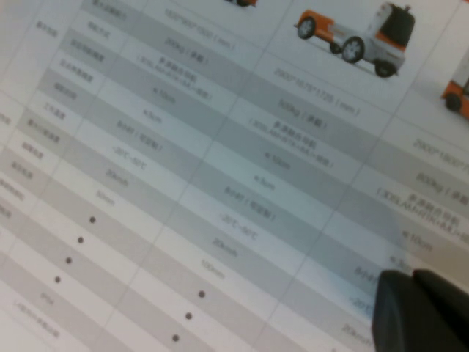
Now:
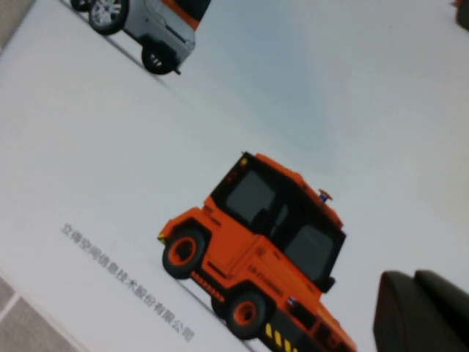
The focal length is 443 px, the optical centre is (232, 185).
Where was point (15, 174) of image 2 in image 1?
out of view
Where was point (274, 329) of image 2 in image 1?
out of view
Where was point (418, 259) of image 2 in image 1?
hidden
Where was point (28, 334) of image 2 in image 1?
out of view
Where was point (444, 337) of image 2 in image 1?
on the gripper
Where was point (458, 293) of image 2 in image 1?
on the gripper
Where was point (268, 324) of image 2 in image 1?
out of view
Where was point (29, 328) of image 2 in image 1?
out of view
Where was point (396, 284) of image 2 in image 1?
on the gripper
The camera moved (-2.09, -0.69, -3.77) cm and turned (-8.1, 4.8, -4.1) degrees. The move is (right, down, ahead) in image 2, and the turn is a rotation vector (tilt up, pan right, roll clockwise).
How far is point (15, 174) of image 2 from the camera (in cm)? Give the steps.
In image 1: out of view, so can't triangulate
Estimated depth ≈ 19.9 cm
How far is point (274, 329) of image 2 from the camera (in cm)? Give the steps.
In image 1: out of view, so can't triangulate
Estimated depth ≈ 17.9 cm
